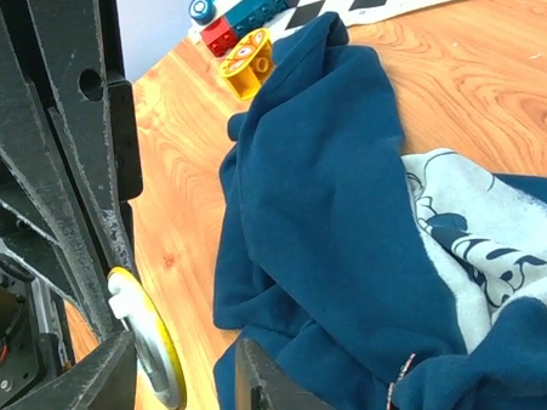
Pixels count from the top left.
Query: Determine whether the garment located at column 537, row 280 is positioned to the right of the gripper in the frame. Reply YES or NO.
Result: YES
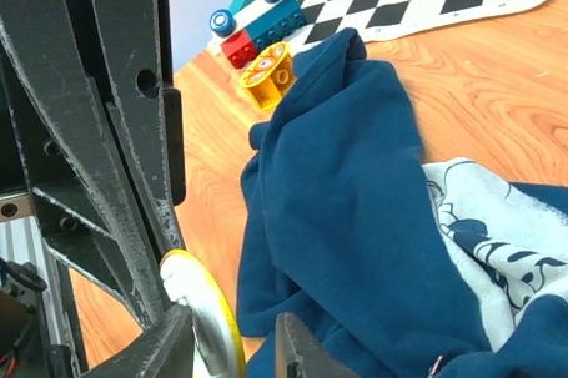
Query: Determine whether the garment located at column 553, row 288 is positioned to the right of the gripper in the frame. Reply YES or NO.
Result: YES
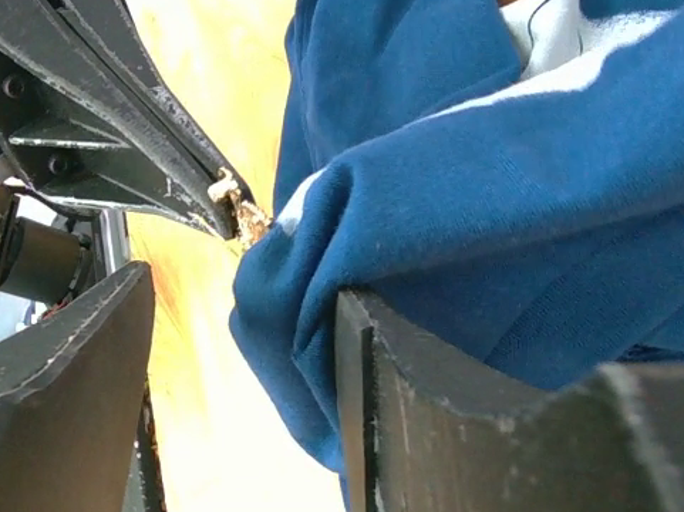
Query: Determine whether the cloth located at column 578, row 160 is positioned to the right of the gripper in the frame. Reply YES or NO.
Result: YES
